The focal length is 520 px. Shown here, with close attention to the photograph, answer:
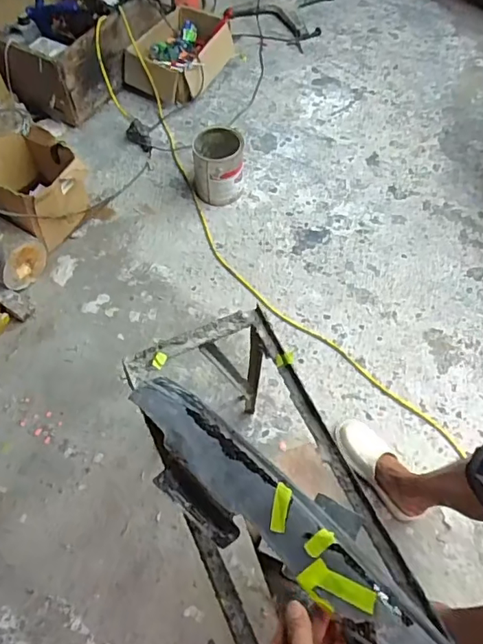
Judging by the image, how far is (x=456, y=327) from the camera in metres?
1.508

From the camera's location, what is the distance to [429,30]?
2066 mm

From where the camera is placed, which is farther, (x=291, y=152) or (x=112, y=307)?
(x=291, y=152)

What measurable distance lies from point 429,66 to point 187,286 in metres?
1.354

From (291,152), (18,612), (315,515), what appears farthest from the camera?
(291,152)

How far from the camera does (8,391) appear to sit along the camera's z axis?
1441 mm

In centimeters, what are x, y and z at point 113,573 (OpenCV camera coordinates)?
(-29.5, 57.5, 122.1)

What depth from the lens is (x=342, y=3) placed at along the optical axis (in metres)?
2.217

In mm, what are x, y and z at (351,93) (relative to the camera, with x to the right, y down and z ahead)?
(434, -907, 1992)

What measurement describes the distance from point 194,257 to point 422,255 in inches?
28.41

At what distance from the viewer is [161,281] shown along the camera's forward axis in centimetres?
161.3

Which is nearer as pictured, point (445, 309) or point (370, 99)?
point (445, 309)

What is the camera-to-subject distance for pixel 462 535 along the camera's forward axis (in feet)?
4.131

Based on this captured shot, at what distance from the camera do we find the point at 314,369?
145.6 cm

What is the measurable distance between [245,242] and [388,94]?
88.9 centimetres

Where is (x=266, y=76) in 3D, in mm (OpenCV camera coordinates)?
(102, -1014, 2072)

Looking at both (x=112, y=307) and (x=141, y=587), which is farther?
(x=112, y=307)

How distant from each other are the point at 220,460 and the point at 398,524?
2.576 feet

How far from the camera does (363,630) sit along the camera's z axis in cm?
49.3

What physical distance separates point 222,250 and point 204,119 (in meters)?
0.668

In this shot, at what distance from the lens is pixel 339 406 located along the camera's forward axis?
4.617 feet

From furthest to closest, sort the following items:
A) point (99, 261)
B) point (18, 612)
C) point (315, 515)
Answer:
point (99, 261)
point (18, 612)
point (315, 515)

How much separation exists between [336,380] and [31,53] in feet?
4.974
